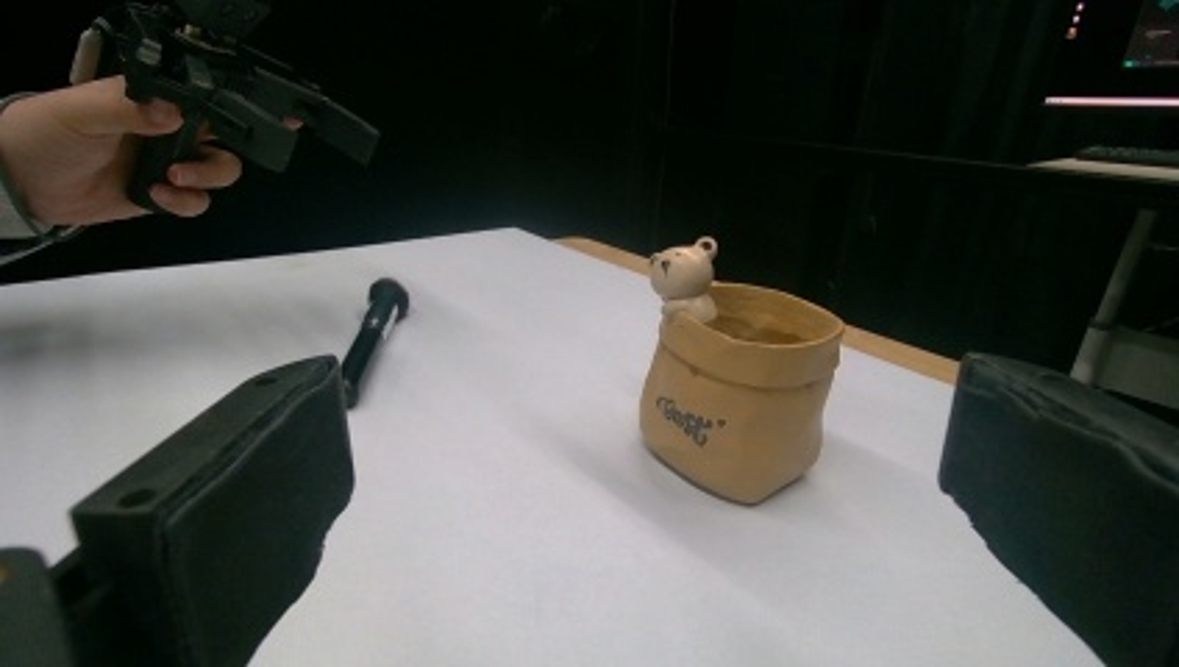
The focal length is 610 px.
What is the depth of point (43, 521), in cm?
23.3
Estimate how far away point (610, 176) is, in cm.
152.3
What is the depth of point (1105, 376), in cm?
136.4
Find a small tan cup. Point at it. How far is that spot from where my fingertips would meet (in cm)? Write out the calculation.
Where the fingertips would meet: at (636, 368), depth: about 11.2 cm
Small tan cup: at (743, 368), depth: about 23.9 cm
Forward = object depth - fingertip depth = 23.9 - 11.2 = 12.7 cm
Right of the fingertips: about 5.2 cm
Down from the fingertips: about 0.7 cm
Distance = sqrt(forward^2 + right^2 + down^2) = sqrt(12.7^2 + 5.2^2 + 0.7^2) = 13.7 cm
